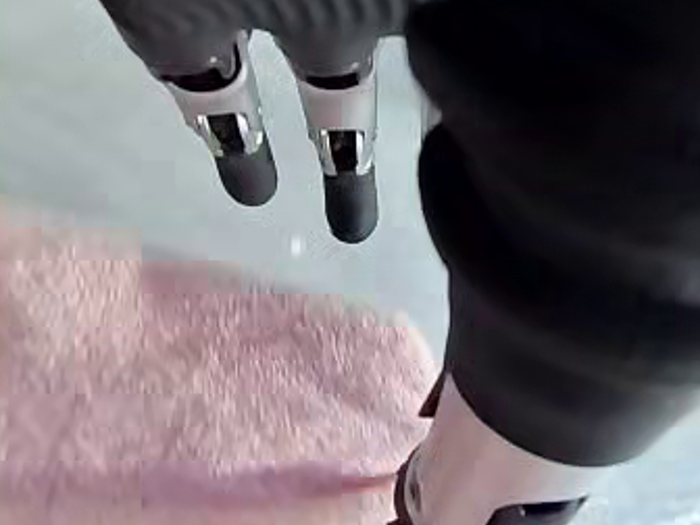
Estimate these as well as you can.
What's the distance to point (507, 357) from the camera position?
0.072 meters

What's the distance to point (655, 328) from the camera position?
0.060 meters

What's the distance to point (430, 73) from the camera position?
0.062 meters

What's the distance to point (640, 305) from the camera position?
0.059 meters

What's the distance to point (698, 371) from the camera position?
0.063 meters

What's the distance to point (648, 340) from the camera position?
0.061 meters

